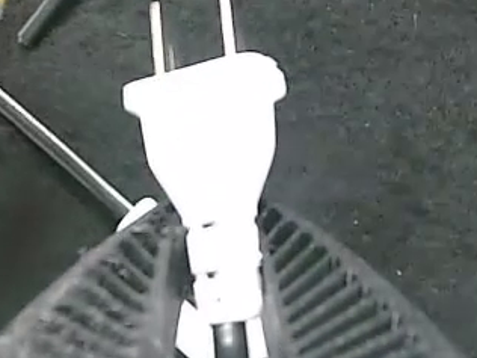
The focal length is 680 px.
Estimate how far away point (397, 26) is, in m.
0.190
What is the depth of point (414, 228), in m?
0.171
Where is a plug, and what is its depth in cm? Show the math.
Pixel: (206, 114)
Opposite edges: (156, 177), (276, 134)
Size in the image = √((276 - 156)² + (177 - 134)²) = 127 px
Actual size ≈ 2.2 cm
Depth = focal length × actual size / size in the image = 680 × 2.2 / 127 = 11.8 cm
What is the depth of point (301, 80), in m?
0.183
